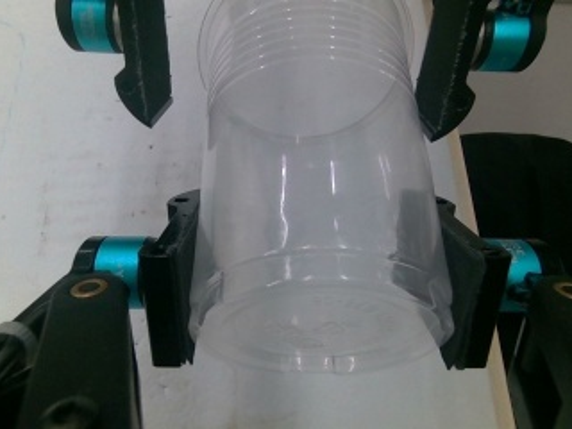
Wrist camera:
1. How much farther from the camera is the spot at [445, 192] than the spot at [319, 24]?
5.9 in, approximately.
2. Let me know how far beyond the spot at [170, 294] the spot at [492, 43] sits along the viewing direction.
Roughly 1.1 in farther from the camera.
3. closer to camera: the spot at [565, 379] or the spot at [75, 156]?
Pretty sure it's the spot at [565, 379].
4. Quick one: depth of the spot at [68, 254]?
Roughly 9.1 in from the viewpoint.
5. What is the Euclidean distance between the spot at [68, 254] and the spot at [170, 294]?
approx 7.5 in
